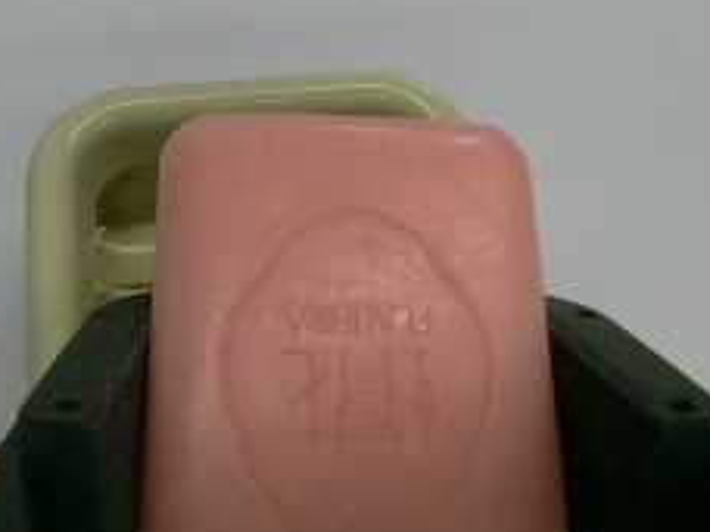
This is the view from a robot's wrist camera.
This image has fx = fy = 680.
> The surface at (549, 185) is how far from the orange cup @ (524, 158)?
I can't find the orange cup in this picture.
> Locate a pale green soap dish and estimate the distance from the camera (inches).
(79, 185), 4.7 inches
> Is the pink soap bar @ (356, 399) out past 2 inches from the camera? Answer yes or no.
yes
